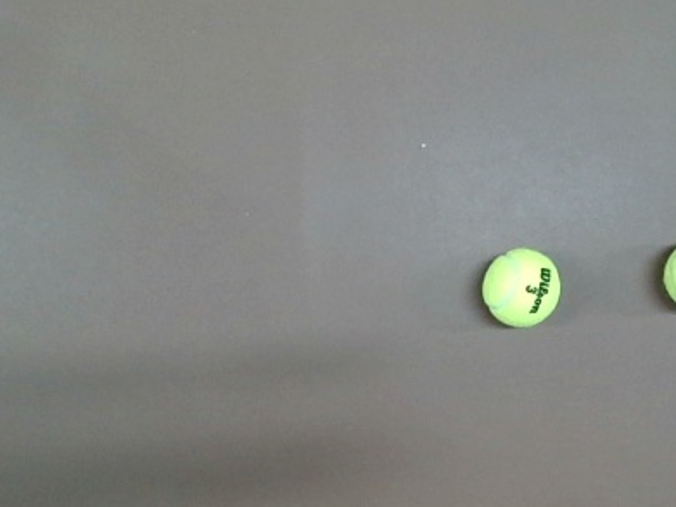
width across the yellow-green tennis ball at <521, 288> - 6.6 centimeters
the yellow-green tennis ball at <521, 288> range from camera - 57.4 centimeters
